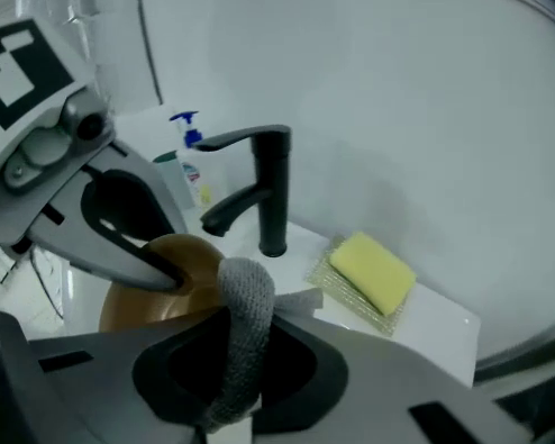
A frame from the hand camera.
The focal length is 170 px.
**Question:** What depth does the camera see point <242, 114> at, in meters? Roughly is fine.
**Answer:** Approximately 0.27 m.

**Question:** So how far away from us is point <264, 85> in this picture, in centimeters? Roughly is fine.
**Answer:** Approximately 21 cm.

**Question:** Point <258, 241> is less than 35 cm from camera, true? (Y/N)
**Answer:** Y.

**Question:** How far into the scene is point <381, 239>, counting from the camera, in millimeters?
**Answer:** Approximately 238 mm.

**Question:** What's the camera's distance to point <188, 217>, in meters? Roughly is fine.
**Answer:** Approximately 0.33 m.

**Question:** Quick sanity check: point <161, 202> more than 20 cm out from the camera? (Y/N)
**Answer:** N.

